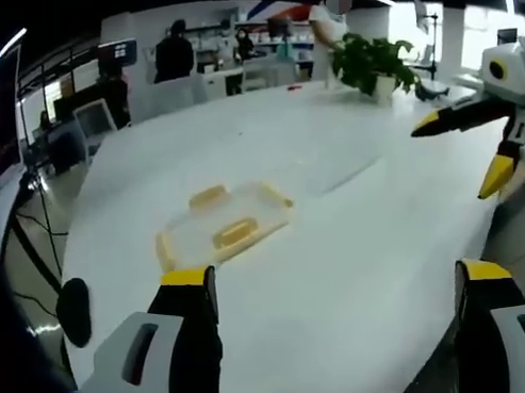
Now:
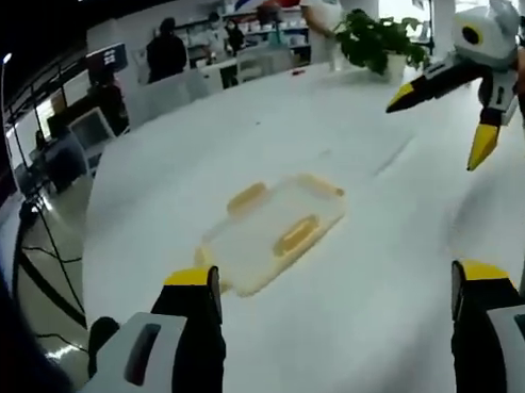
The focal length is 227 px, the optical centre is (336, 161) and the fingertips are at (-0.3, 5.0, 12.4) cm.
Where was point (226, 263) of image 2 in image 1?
[181, 250]
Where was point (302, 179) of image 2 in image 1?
[260, 187]
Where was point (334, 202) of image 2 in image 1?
[281, 211]
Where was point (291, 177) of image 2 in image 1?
[253, 183]
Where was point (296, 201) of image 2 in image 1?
[249, 206]
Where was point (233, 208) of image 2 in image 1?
[195, 204]
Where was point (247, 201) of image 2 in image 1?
[208, 200]
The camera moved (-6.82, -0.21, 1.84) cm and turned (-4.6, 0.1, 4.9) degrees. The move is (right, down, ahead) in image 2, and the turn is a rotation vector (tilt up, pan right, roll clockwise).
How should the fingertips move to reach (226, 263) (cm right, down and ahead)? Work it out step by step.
In image 1: (181, 250)
Lens distortion: too large to triangulate
Depth ~ 20.9 cm
Right of the camera ~ -12.1 cm
Down from the camera ~ 11.2 cm
From the fingertips = (right, down, depth) - fingertips = (-12.1, 11.2, 20.9) - (-0.3, 5.0, 12.4) = (-11.8, 6.2, 8.5) cm
Between the fingers? no
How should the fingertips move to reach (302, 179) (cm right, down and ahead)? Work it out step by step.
In image 1: (260, 187)
Lens distortion: too large to triangulate
Depth ~ 32.6 cm
Right of the camera = (x - centre x) * depth / focal length = (302 - 336) * 32.6 / 227 = -4.9 cm
Down from the camera = (y - centre y) * depth / focal length = (179 - 161) * 32.6 / 227 = 2.6 cm
From the fingertips = (right, down, depth) - fingertips = (-4.9, 2.6, 32.6) - (-0.3, 5.0, 12.4) = (-4.6, -2.4, 20.2) cm
Between the fingers? no
